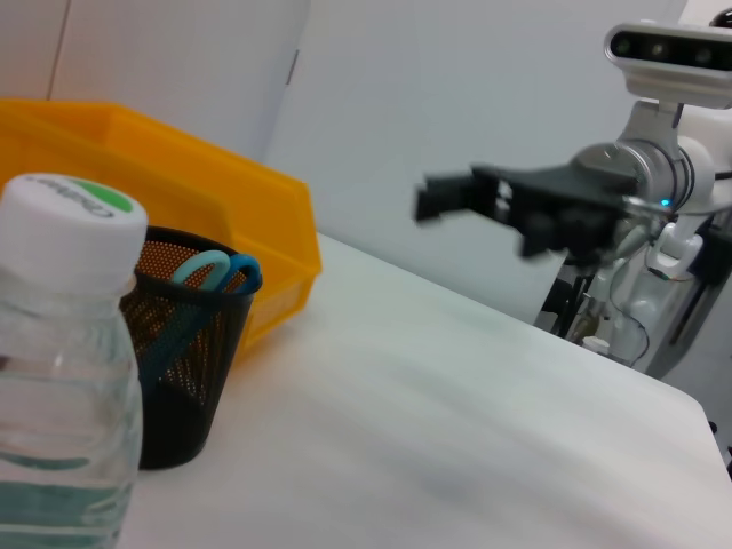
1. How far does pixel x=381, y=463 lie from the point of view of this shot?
about 43.9 centimeters
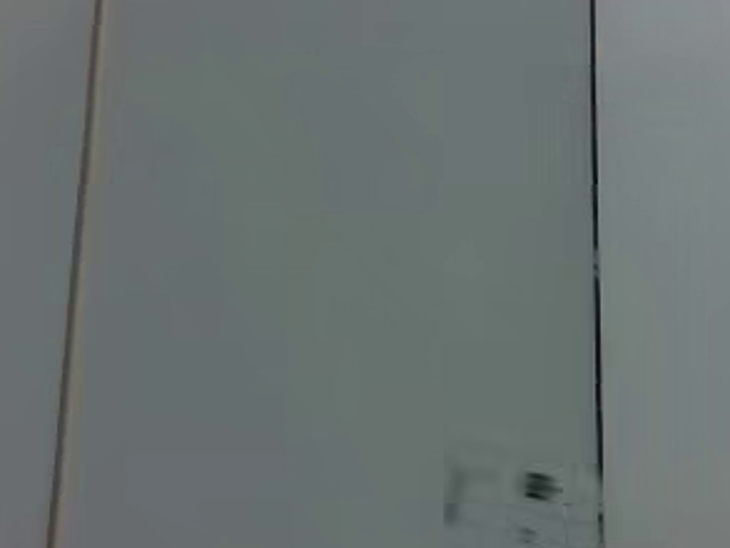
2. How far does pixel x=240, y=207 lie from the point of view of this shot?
about 66.2 centimeters
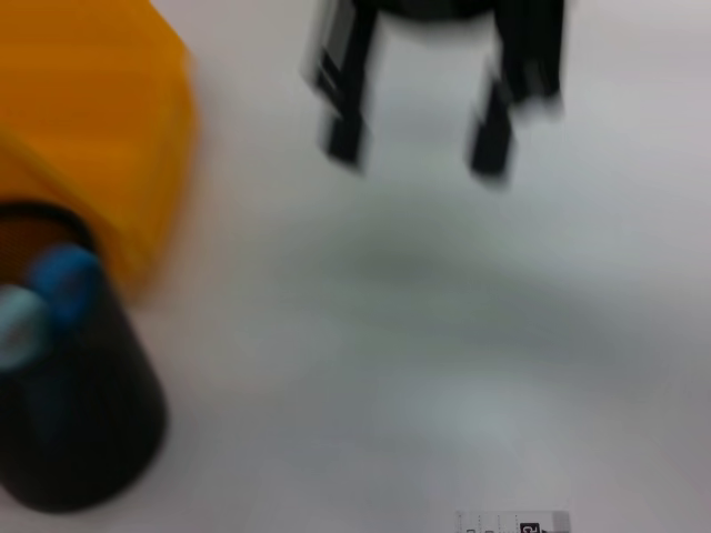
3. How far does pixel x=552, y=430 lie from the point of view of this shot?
about 29.9 centimeters
